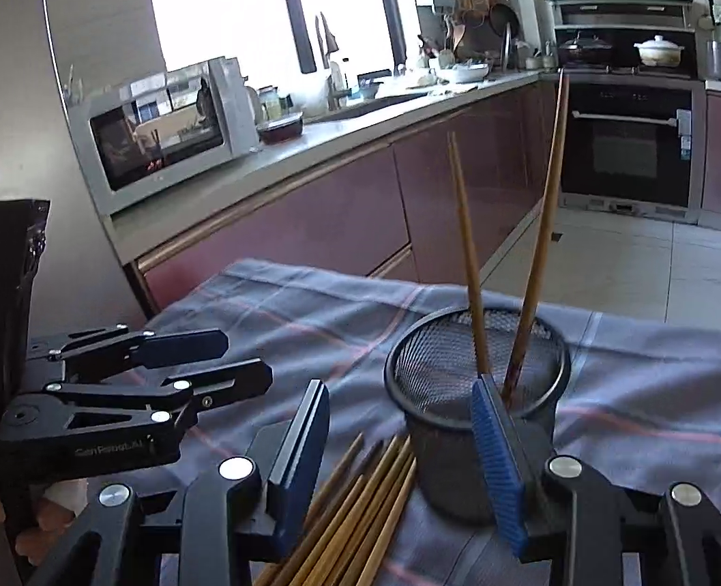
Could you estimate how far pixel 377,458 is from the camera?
The camera is 0.268 m from pixel 377,458.
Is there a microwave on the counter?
Yes, a microwave sits on the counter at the left.
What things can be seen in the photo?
There are chopsticks, a black mesh holder, a plaid cloth, grippers, a microwave, a sink with a faucet, cabinets, an oven and pots.
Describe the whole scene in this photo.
A kitchen is seen from behind black gripper jaws with blue pads, above a table covered in a plaid cloth. Wooden chopsticks lie on the cloth, and two more stand in a black mesh holder. Behind the table are a counter with a microwave, reddish cabinets, a window and a built-in oven.
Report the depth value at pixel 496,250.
Close to 1.796 m.
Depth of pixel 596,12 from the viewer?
1.804 m.
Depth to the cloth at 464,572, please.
0.184 m from the camera.
